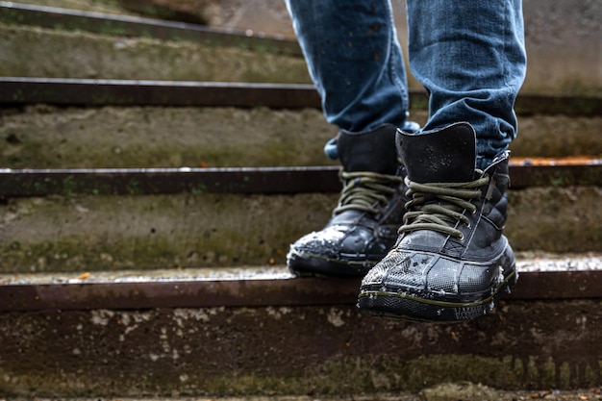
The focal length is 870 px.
The direct distance between the spot at pixel (509, 51) and the boot tongue near (439, 154) works out to 15.3 cm.
Measured from the camera, the farther of the spot at pixel (59, 189) and the hiking boot near (444, 235) is the spot at pixel (59, 189).
From the look of it, the spot at pixel (250, 284) is 117.4 cm from the camera.
The picture puts the boot sole near (432, 304) at a depth of 100.1 cm.
In camera coordinates, the boot tongue near (439, 154) has a depth of 104.8 cm.
Comparing the spot at pixel (177, 181) with the spot at pixel (509, 51), the nearer to the camera is the spot at pixel (509, 51).
Between the boot sole near (432, 304) and the hiking boot near (444, 235), the distance is 9.6 cm.
In the real scene, the spot at pixel (177, 181) and the spot at pixel (59, 189) are separated by 18.7 cm, point to point.
